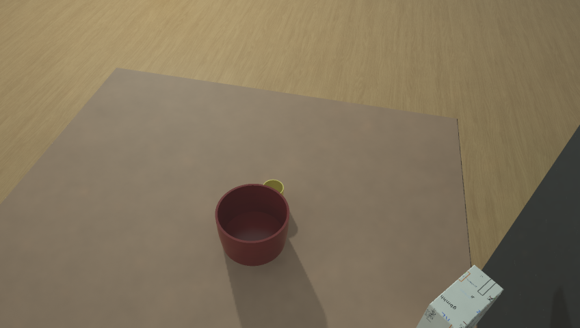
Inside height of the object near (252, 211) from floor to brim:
5.5 centimeters
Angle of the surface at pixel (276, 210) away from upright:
4°
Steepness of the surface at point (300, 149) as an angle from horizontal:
0°
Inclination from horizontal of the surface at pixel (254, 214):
2°
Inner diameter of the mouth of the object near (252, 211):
9.1 centimeters
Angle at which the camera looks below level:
46°
